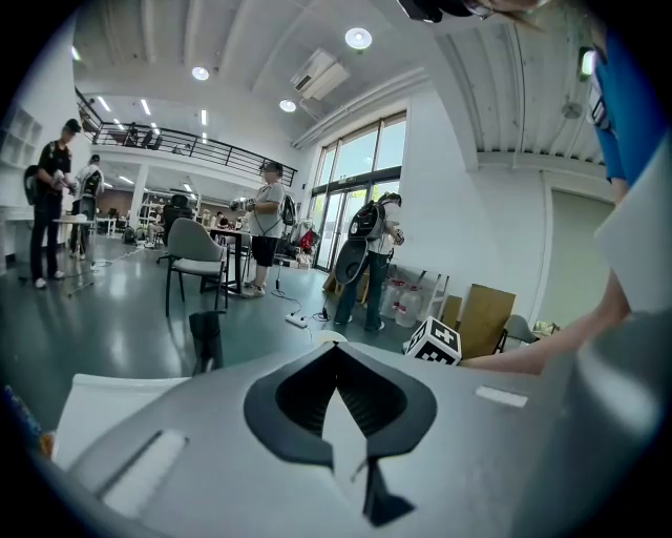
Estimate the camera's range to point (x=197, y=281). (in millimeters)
About 1742 millimeters.
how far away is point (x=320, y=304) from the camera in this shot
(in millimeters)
Depth: 2080 millimeters.
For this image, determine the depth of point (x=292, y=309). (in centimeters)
The depth is 173.8 centimeters.
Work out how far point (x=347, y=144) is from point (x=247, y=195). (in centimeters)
Around 418.2 centimeters, point to point.
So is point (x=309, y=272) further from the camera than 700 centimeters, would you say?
No.
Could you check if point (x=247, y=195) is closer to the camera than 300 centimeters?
No.
